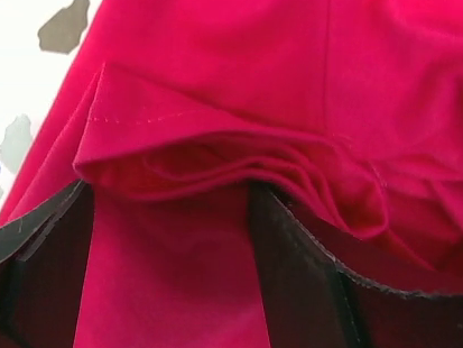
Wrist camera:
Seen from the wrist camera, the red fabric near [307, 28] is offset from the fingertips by 4 cm right.
